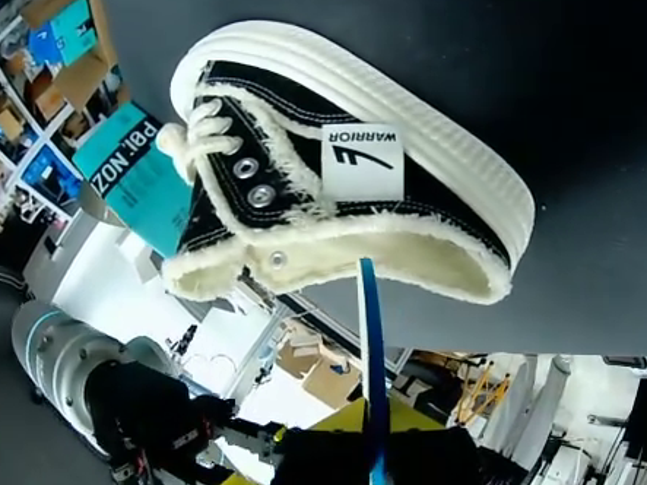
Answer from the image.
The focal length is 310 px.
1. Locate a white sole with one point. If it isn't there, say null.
[367, 100]
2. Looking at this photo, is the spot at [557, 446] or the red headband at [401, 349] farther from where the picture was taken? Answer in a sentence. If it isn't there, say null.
null
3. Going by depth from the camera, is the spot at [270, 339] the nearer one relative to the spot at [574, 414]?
Yes
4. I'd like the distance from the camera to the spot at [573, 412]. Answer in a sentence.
Its depth is about 1.87 m.
